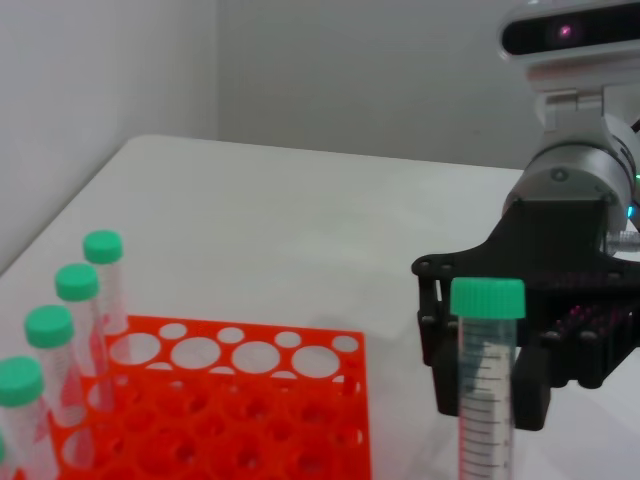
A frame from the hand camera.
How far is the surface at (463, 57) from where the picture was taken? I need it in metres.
The camera is 1.081 m from the surface at (463, 57).
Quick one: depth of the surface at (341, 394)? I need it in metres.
I'd estimate 0.360 m.
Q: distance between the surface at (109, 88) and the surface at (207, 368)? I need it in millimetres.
Around 463 mm.
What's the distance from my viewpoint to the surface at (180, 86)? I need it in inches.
About 37.1 in from the camera.
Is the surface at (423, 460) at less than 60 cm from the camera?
yes
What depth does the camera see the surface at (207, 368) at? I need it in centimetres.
Roughly 35.6 cm.
